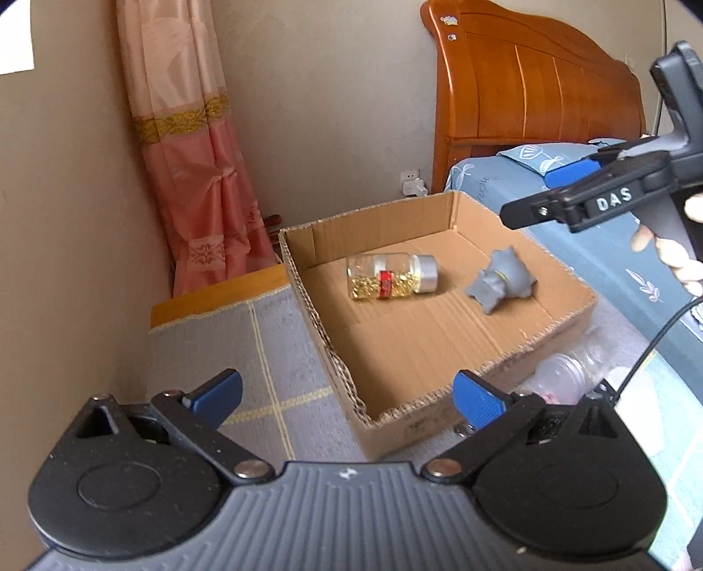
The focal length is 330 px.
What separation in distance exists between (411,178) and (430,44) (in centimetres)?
54.2

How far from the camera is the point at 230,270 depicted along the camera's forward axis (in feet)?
2.383

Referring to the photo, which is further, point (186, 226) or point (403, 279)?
point (186, 226)

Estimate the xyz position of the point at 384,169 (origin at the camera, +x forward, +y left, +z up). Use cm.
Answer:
(115.8, -13.4, 47.1)

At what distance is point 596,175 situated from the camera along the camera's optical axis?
13.4 centimetres

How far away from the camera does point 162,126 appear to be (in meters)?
0.521

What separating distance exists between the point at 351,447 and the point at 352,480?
0.684 feet

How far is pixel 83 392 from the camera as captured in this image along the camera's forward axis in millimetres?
241

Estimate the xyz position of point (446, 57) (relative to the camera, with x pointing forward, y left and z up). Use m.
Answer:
(0.806, -0.310, 0.754)

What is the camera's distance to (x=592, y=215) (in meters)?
0.130

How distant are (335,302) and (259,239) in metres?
0.601

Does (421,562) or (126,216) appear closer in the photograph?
(421,562)

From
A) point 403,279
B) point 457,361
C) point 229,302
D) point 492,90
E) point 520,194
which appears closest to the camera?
point 457,361

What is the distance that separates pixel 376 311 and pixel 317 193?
2.895 ft

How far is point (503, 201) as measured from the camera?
0.828 metres

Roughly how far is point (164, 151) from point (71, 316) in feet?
1.489

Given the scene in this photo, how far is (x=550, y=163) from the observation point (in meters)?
0.853

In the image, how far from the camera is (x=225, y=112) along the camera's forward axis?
599 mm

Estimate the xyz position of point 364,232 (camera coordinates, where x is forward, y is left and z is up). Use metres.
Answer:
(0.400, -0.019, 0.077)

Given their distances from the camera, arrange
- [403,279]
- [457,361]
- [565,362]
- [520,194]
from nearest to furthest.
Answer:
[565,362] < [457,361] < [403,279] < [520,194]

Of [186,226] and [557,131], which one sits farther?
[557,131]

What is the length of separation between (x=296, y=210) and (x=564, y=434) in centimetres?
114.4

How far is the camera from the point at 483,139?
97.7 centimetres
